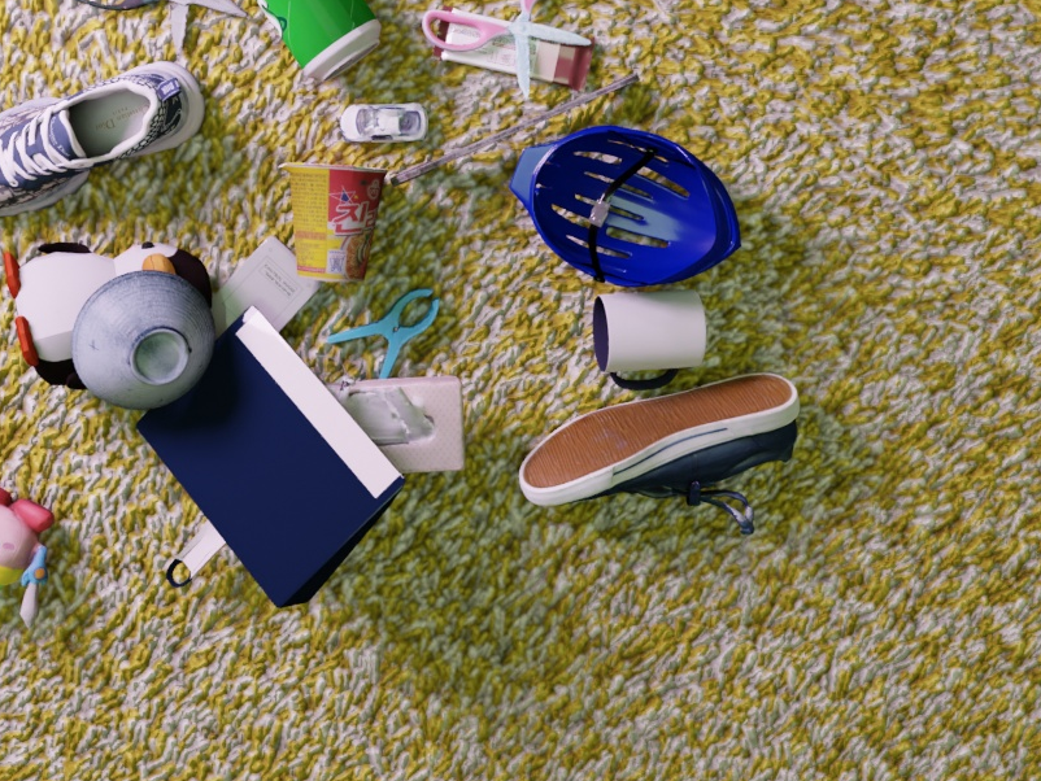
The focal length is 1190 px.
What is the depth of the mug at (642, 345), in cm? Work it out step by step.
Endpoints: (593, 340), (706, 340)
Physical span ≈ 11.5 cm
Apparent span = 706 - 593 = 113 px
Distance = focal length * physical span / apparent span = 1190 * 11.5 / 113 = 121.1 cm
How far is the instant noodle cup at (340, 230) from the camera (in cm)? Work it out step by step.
Endpoints: (332, 165), (332, 282)
Physical span ≈ 11.5 cm
Apparent span = 282 - 165 = 117 px
Distance = focal length * physical span / apparent span = 1190 * 11.5 / 117 = 117.0 cm
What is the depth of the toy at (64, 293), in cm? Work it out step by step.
Endpoints: (6, 291), (212, 291)
Physical span ≈ 20.3 cm
Apparent span = 212 - 6 = 206 px
Distance = focal length * physical span / apparent span = 1190 * 20.3 / 206 = 117.3 cm
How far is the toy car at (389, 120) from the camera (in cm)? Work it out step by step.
Endpoints: (339, 124), (427, 121)
Physical span ≈ 8.8 cm
Apparent span = sqrt((427 - 339)^2 + (124 - 121)^2) = 88 px
Distance = focal length * physical span / apparent span = 1190 * 8.8 / 88 = 119.0 cm
